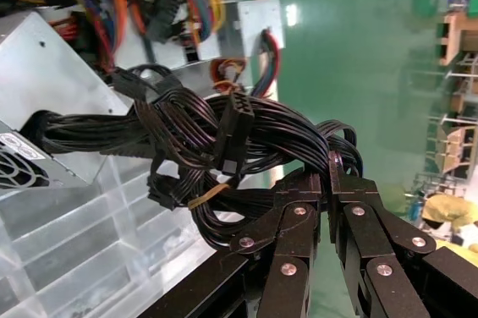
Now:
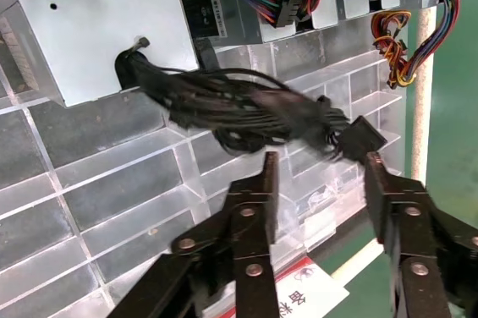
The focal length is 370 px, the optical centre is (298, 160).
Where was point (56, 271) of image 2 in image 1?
out of view
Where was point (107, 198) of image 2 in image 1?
out of view
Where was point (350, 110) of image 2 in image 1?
hidden
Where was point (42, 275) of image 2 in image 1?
out of view
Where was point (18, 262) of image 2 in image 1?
out of view
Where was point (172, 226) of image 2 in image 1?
out of view
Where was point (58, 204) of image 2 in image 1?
out of view
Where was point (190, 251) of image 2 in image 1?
on the gripper
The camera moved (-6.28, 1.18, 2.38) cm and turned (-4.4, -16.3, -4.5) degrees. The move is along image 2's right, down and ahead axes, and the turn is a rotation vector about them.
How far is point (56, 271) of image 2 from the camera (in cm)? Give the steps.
In image 1: out of view, so can't triangulate
Depth by eye: about 35.2 cm
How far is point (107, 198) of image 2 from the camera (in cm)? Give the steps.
In image 1: out of view, so can't triangulate
Depth by eye: about 37.0 cm
